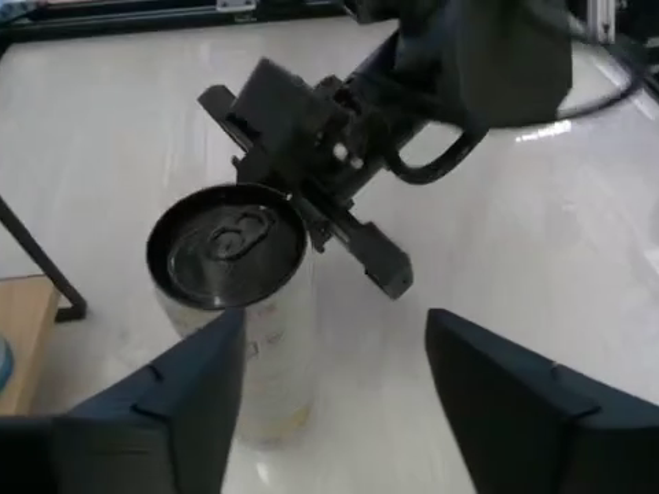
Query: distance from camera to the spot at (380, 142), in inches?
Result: Along the camera's viewing axis, the spot at (380, 142) is 9.1 inches out.
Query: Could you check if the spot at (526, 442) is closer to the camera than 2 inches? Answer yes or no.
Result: No.
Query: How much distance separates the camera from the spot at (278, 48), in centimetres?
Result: The spot at (278, 48) sits 55.0 centimetres from the camera.
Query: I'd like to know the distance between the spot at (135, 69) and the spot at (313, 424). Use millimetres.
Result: Going straight from the spot at (135, 69) to the spot at (313, 424) covers 475 millimetres.
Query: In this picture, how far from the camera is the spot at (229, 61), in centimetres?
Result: The estimated depth of the spot at (229, 61) from the camera is 53.3 centimetres.
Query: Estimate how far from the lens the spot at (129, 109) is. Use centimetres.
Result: The distance between the lens and the spot at (129, 109) is 47.3 centimetres.
